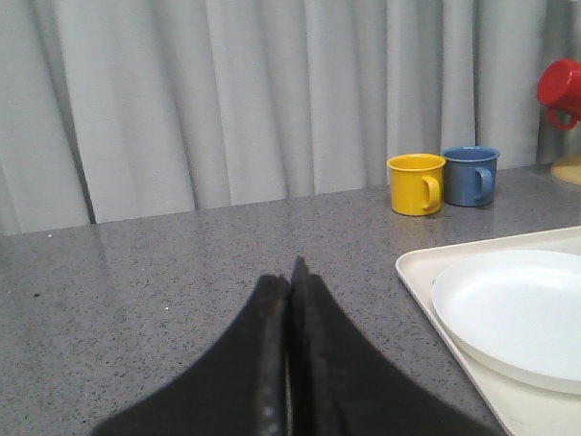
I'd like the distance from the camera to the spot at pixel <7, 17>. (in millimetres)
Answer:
~626mm
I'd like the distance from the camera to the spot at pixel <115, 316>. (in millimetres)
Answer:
~485mm
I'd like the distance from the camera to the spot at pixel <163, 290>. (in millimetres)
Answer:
~524mm
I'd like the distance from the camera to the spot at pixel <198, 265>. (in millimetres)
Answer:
~574mm
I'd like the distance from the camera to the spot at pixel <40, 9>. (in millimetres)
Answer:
~644mm
